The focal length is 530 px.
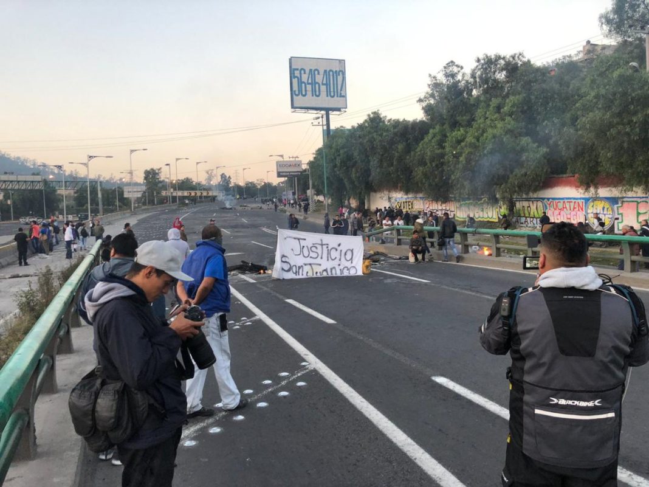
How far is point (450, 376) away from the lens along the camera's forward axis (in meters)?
6.11

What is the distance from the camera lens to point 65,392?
5.43 m

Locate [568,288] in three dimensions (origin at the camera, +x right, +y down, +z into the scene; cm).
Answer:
(111, 20, 242)

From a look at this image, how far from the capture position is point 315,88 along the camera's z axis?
61.1m

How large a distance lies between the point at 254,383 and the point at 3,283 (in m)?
16.1

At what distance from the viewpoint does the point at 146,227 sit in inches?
1906

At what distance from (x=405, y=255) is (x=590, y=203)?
521 inches

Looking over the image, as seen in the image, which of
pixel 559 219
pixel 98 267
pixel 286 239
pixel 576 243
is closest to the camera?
pixel 576 243

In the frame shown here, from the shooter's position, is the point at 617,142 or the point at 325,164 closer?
the point at 617,142

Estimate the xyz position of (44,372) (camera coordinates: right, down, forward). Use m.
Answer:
(-2.40, 1.10, 4.57)

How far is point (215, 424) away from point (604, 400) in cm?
368

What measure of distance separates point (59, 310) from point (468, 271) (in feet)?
37.9

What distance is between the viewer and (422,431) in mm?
4691

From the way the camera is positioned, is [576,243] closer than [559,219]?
Yes

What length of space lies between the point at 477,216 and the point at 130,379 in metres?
34.7

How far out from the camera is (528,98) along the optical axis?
30234 millimetres

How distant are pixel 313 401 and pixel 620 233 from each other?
75.1ft

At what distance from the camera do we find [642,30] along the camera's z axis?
89.1ft

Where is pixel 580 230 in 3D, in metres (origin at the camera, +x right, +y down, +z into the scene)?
(1.30, -0.06, 2.71)

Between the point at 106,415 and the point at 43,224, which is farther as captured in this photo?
the point at 43,224

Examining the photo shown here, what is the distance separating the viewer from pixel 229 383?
5.25 metres

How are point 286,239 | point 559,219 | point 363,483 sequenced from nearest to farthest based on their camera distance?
1. point 363,483
2. point 286,239
3. point 559,219

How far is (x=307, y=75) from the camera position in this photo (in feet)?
200
